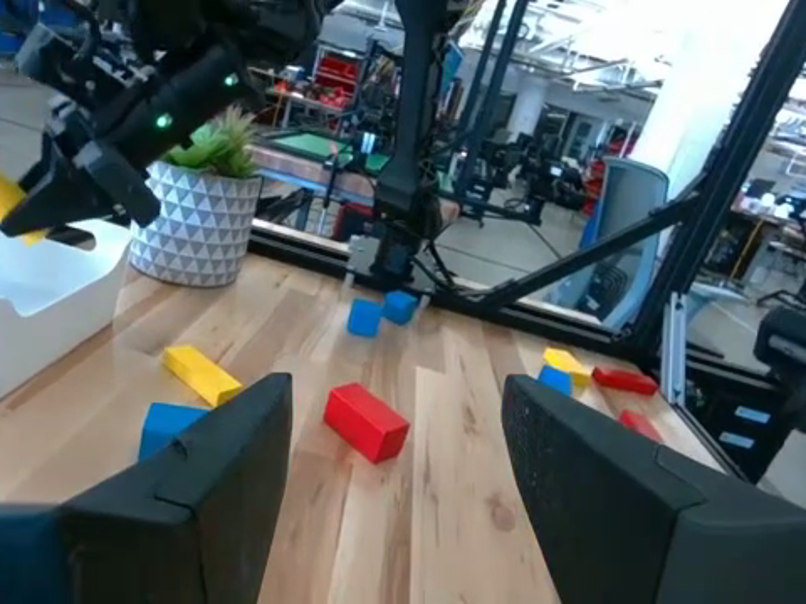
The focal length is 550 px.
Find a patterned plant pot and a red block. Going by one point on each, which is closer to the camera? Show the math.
Patterned plant pot: pixel (188, 250), depth: about 58.9 cm
Red block: pixel (371, 426), depth: about 40.0 cm
Depths: 40.0 < 58.9
Answer: red block
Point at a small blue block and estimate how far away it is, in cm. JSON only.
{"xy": [170, 418], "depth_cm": 33.8}
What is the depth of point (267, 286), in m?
0.67
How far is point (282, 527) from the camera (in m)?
0.33
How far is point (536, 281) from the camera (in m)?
0.74
